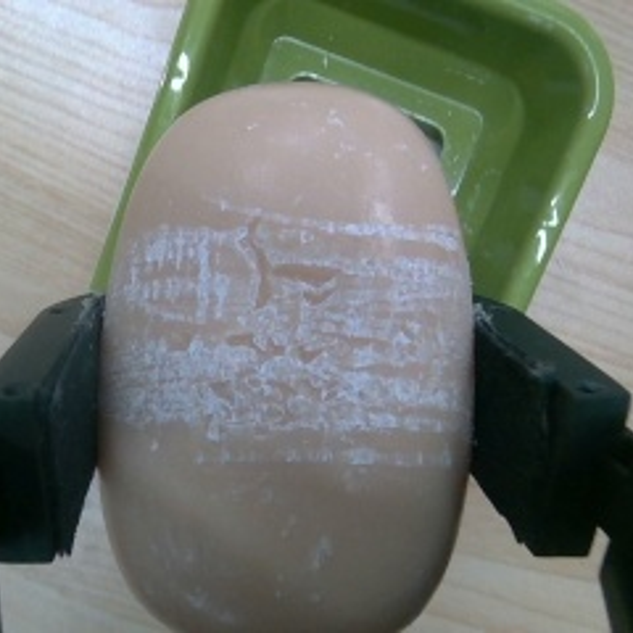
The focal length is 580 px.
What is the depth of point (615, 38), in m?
0.152
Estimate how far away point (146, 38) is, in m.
0.149
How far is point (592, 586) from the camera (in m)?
0.172
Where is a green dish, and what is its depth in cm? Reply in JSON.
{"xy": [489, 67], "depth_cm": 13.6}
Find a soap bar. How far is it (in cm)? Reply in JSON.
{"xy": [286, 375], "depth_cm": 6.6}
